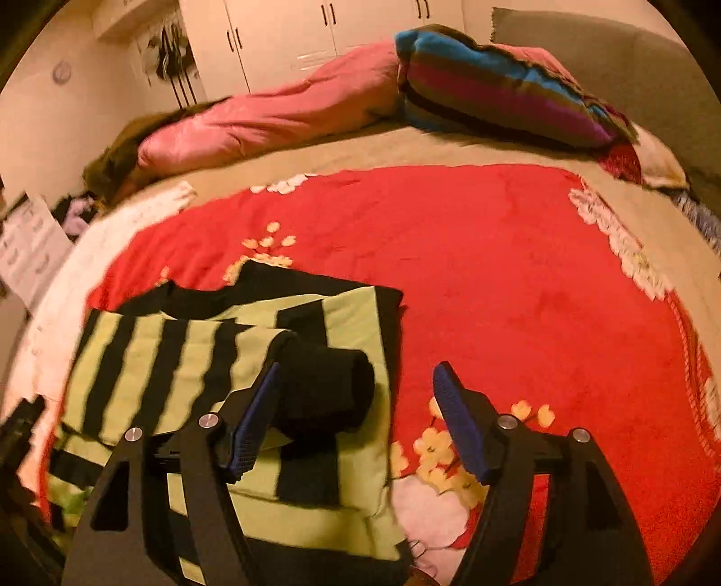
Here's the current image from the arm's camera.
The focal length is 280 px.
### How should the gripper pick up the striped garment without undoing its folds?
Pinch through the stacked layers together and lift slowly, keeping it level.

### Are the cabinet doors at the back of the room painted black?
No, they are white.

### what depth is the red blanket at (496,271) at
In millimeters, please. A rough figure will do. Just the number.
244

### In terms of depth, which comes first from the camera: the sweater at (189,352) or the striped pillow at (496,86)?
sweater

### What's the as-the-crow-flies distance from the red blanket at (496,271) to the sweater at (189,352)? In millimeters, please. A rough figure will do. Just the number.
298

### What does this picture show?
A two-fingered gripper is over a bed with a red floral cover, where a partly folded yellow-and-black striped garment lies, with a rolled pink cover and a colorful striped pillow farther back.

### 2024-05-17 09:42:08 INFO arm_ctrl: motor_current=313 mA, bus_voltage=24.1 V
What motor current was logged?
313 mA

